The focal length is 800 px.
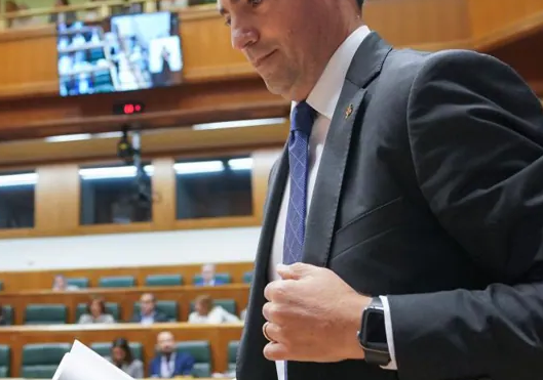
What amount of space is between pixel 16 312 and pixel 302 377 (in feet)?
24.8

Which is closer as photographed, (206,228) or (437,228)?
(437,228)

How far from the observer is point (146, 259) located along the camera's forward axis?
10079mm

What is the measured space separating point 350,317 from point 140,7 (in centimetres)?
785

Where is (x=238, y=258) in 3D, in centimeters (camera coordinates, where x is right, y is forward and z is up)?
(-42, 994, -85)

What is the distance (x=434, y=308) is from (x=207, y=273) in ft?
26.4

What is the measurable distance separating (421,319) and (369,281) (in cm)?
7

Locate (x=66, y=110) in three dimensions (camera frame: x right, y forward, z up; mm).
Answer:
(-2235, 8465, 873)

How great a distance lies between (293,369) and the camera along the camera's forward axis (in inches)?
29.6

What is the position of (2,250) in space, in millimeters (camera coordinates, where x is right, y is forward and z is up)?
(-3577, 10273, -818)

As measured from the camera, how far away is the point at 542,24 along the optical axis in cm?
708

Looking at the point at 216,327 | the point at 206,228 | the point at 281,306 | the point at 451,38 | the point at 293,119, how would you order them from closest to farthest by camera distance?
the point at 281,306 → the point at 293,119 → the point at 216,327 → the point at 451,38 → the point at 206,228

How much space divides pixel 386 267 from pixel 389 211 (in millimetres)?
51

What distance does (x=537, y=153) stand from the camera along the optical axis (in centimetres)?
73

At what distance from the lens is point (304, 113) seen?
0.94 meters

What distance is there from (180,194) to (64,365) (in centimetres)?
943

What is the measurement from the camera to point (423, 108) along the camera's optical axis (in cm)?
74

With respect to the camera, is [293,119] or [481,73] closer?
[481,73]

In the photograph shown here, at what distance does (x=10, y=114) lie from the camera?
8.49 m

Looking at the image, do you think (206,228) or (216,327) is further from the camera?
(206,228)

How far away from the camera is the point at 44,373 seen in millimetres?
5668

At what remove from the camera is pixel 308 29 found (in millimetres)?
895

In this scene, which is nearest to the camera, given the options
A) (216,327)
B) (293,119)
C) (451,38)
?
(293,119)
